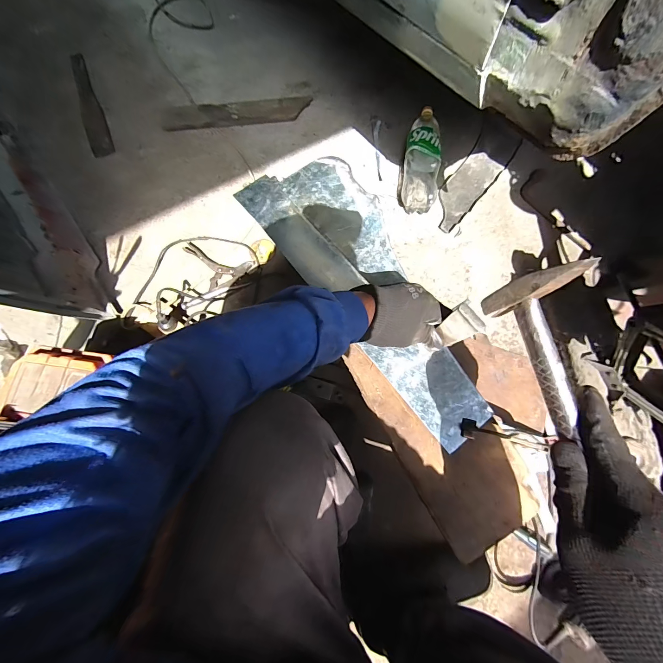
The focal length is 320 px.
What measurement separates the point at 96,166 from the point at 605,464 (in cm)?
125.2

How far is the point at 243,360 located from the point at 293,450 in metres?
0.091

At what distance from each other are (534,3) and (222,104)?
0.914m

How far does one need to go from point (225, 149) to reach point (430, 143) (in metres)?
0.591

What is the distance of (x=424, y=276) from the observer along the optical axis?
855 millimetres

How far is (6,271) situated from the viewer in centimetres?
60.7

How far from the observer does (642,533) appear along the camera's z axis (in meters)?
0.194

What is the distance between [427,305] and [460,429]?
0.214 m

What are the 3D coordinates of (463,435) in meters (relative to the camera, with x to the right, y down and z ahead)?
(0.198, 0.156, 0.471)

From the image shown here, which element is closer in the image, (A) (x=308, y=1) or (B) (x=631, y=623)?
(B) (x=631, y=623)

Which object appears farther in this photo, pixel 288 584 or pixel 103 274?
pixel 103 274

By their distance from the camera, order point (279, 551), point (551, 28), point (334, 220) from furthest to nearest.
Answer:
point (334, 220)
point (551, 28)
point (279, 551)

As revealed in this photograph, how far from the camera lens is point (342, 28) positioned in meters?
1.039

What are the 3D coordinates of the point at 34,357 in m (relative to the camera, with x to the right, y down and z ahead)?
(-0.513, 0.044, 0.544)

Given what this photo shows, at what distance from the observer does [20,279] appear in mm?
622

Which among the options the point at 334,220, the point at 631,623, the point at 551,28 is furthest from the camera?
the point at 334,220

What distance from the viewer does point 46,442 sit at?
189 mm

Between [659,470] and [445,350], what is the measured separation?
0.594 meters

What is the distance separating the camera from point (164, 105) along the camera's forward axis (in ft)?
3.158

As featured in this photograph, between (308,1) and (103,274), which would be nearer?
(103,274)

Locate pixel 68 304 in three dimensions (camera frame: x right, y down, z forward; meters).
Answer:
(-0.566, -0.058, 0.678)

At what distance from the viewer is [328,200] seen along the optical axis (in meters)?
0.565

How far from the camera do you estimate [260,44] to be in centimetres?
103.8
